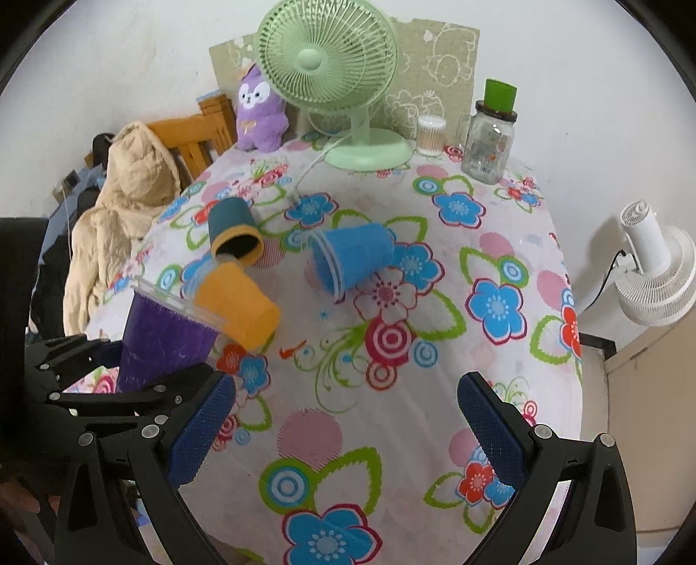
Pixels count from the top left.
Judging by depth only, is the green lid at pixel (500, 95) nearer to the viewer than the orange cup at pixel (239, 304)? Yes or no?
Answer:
no
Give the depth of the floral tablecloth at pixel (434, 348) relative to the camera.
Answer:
Roughly 24.9 cm from the viewpoint.
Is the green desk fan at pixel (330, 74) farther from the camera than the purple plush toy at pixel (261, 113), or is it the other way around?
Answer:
The purple plush toy is the more distant one.
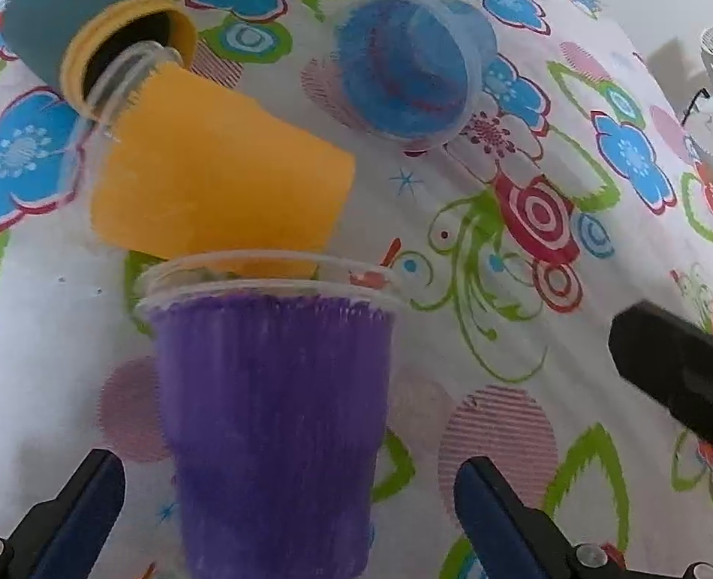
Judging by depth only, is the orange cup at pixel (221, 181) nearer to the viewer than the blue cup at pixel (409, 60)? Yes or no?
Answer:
yes
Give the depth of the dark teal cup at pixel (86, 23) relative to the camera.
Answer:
Roughly 14.1 cm from the viewpoint.
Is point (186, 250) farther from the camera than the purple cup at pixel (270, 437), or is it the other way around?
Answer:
Point (186, 250) is the more distant one.
